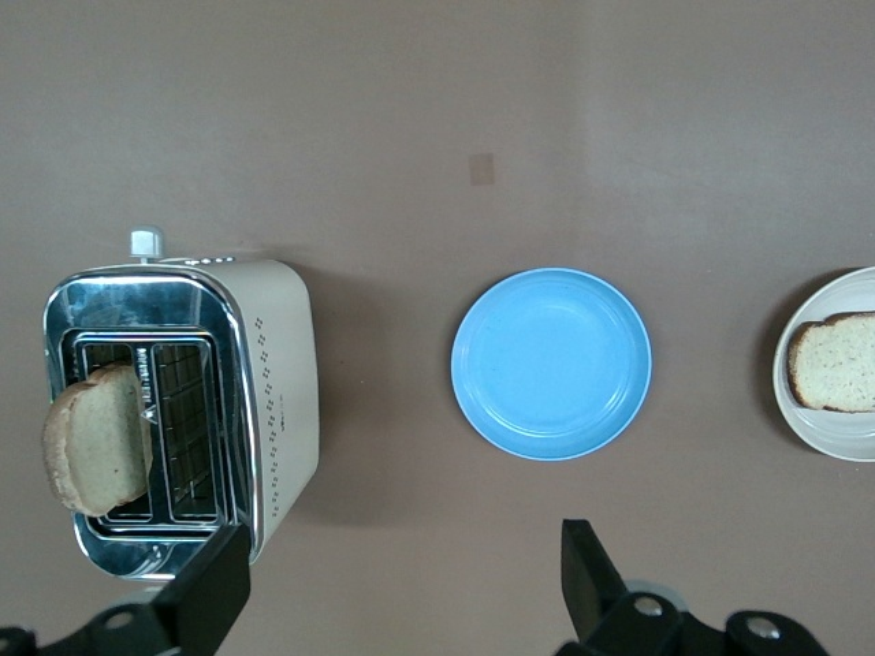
If arms enter from the left and right edges of the photo and the nearer arm always does the grasp, should the left arm take the toaster? Answer: Yes
In an upside-down mirrored copy of this picture, flipped only top to bottom, which half holds the toaster: right or left? Answer: Left
